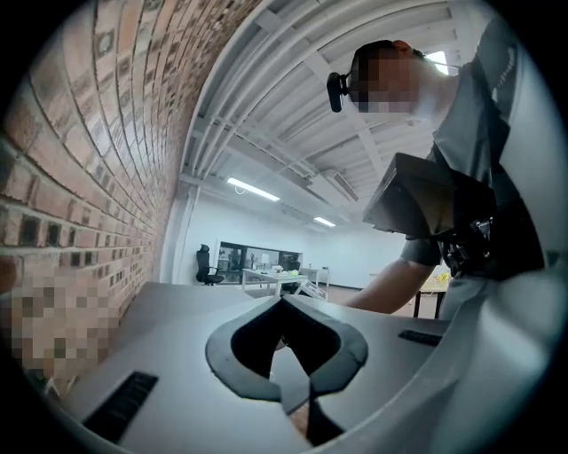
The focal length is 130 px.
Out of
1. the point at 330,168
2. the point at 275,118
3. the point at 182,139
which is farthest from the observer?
the point at 330,168

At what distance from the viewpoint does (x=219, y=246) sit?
3332 millimetres

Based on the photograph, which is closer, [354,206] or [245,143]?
[245,143]

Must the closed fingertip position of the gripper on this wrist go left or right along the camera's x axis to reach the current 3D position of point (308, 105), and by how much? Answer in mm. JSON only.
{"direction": "right", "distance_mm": 309}

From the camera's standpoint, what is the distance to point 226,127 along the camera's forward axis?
5.398 ft

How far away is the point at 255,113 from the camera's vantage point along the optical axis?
157.7 centimetres

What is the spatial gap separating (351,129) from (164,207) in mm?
2990

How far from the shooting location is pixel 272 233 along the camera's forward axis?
14.803 feet

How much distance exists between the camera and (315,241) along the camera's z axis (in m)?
5.171

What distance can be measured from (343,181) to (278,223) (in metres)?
2.703

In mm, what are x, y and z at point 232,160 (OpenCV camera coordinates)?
(-1084, -1338, 2539)

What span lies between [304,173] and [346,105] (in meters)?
1.385

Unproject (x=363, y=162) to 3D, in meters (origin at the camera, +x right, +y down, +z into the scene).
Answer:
(1.536, -1.194, 2.251)

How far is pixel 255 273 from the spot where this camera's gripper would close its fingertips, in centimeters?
252.9

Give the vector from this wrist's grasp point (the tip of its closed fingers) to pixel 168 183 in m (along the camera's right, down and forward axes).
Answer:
(-1.458, -0.557, 1.225)

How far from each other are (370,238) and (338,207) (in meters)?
1.530

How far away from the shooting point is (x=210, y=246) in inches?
123.61

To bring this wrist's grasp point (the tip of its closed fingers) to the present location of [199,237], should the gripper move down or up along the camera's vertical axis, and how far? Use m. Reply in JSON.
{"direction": "down", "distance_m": 0.269}

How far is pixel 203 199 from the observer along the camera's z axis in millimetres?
3161

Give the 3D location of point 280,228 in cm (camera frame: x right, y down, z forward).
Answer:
(-14.8, 14.9, 473.6)

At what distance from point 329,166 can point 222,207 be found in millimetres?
2881

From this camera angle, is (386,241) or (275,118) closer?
(275,118)

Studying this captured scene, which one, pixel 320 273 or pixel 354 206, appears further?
pixel 320 273

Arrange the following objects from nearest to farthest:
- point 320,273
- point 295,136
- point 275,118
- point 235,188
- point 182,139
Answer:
point 182,139 → point 275,118 → point 295,136 → point 235,188 → point 320,273

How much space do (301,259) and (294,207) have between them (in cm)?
216.9

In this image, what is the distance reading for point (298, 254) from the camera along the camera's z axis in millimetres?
5280

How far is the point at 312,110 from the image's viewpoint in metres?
1.477
